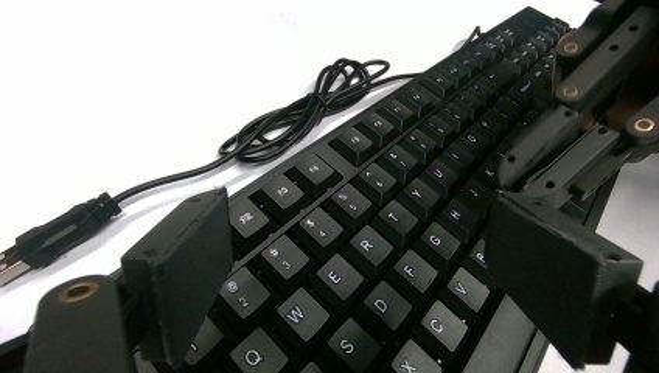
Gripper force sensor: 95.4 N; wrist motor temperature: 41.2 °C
1. Check: the matt black plastic keyboard at pixel (404, 233) nearer than 10 cm to camera? Answer in JSON.
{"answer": false}
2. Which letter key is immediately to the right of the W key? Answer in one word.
E
3. is the spot at pixel (510, 314) closer than 7 cm to the camera
Answer in JSON.
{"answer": false}
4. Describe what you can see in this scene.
A black keyboard with pale lettering on its keys lies on a white surface. Its black cable is coiled behind it and ends in a USB plug on the left. Two dark gripper fingers reach in from the left and right sides of the view.
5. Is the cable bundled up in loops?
Yes, it is coiled.
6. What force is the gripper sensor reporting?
The gripper force sensor reads 95.4 N.
